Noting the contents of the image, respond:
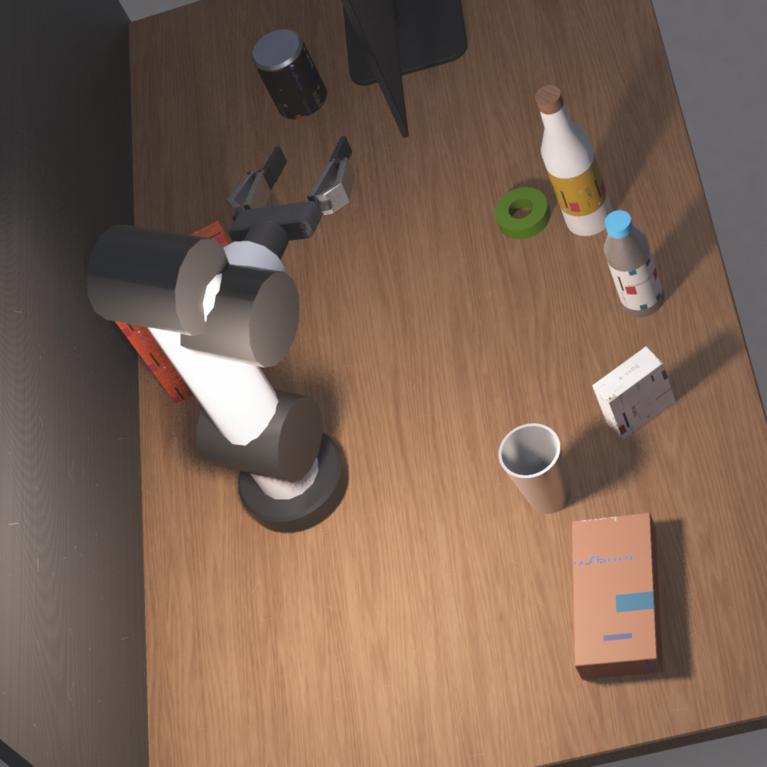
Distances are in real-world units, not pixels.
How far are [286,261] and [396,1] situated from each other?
1.486ft

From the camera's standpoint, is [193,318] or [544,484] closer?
[193,318]

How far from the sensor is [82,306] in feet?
7.220

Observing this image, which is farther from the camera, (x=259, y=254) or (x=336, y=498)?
(x=336, y=498)

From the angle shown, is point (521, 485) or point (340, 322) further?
point (340, 322)

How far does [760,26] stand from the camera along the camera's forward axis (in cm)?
348.5

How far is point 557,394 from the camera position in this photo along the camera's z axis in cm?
212.7

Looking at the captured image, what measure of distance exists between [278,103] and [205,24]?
26.7cm

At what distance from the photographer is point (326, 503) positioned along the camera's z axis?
2111 millimetres

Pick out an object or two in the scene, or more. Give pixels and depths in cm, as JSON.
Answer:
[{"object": "bottle", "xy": [571, 166], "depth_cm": 213.4}]

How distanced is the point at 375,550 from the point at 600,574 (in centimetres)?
28.3

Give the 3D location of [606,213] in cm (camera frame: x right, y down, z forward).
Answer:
(27.5, -21.0, 222.6)

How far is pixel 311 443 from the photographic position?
2.068m

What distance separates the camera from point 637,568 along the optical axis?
193.1 centimetres

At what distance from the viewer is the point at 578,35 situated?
7.976 ft

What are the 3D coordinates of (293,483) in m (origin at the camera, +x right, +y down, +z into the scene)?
(-0.105, 0.117, 2.097)

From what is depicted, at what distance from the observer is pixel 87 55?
97.82 inches

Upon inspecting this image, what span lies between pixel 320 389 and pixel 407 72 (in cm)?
51.3
